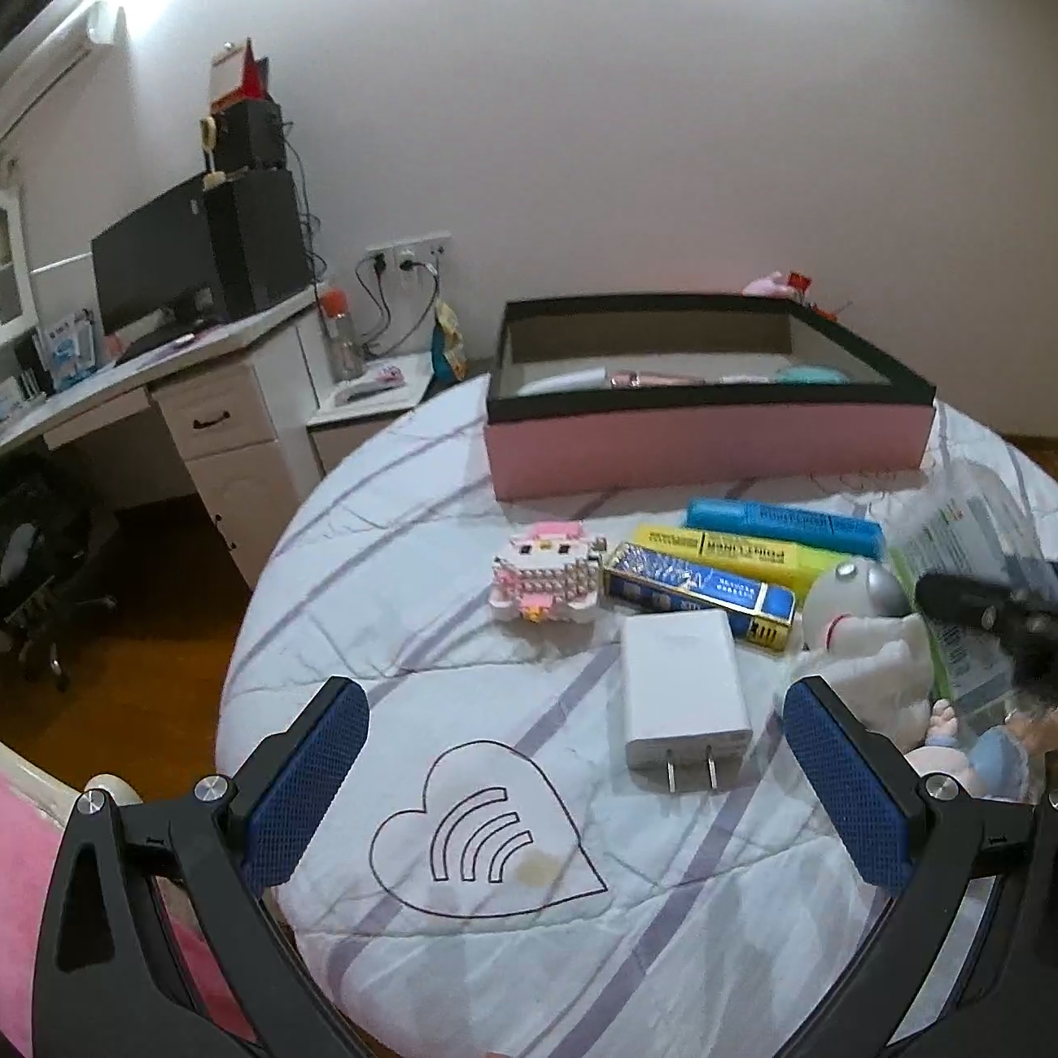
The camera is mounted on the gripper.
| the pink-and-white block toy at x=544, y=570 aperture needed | 4 centimetres |
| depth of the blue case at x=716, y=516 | 23 centimetres |
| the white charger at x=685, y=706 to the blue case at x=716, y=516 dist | 11 centimetres |
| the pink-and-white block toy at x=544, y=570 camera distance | 19 centimetres |
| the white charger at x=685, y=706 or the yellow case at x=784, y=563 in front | the white charger |
